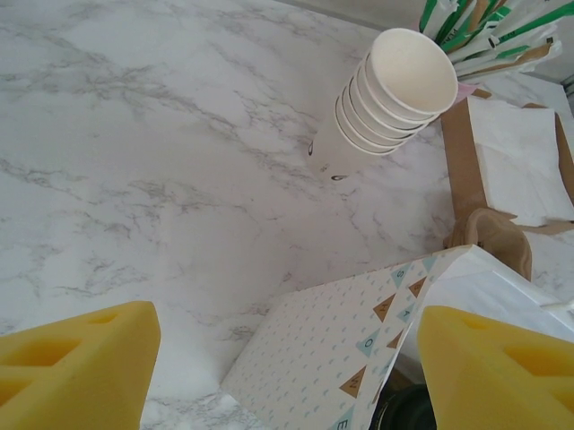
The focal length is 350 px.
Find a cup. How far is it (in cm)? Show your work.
Position in the image: (411, 75)
Edge pixels: (375, 40), (445, 110)
Size in pixels = √((445 - 375)² + (110 - 40)²) = 99 px
Real size ≈ 8.5 cm
Distance = focal length × real size / size in pixels = 350 × 8.5 / 99 = 30.1 cm
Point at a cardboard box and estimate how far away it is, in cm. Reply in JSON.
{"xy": [469, 197], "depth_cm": 50.2}
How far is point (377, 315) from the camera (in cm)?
18.8
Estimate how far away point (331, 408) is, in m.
0.159
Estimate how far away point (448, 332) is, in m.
0.078
